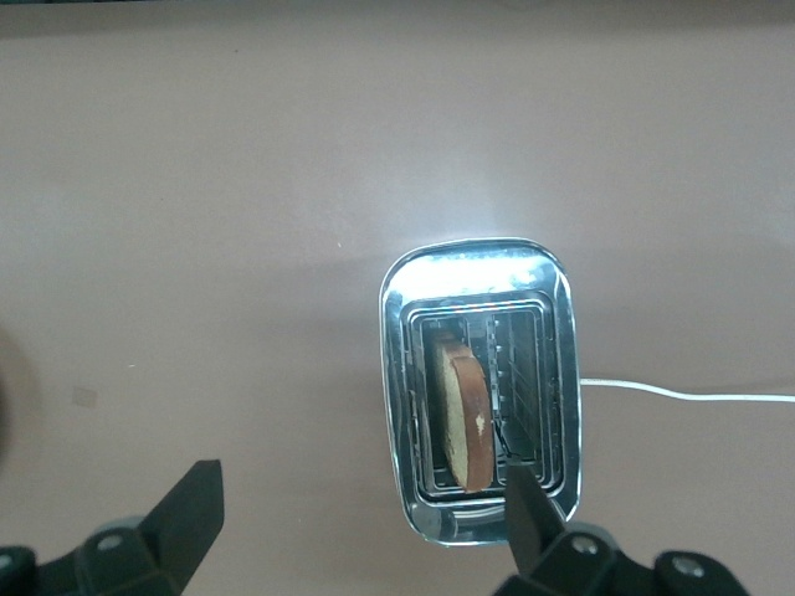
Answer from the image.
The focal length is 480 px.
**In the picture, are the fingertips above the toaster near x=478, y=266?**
No.

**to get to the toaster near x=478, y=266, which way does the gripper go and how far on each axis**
7.3 cm to the right, 6.1 cm up and 21.3 cm forward in the hand's frame.

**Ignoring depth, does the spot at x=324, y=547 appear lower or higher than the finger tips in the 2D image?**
In the 2D image, the spot at x=324, y=547 appears lower than the finger tips.

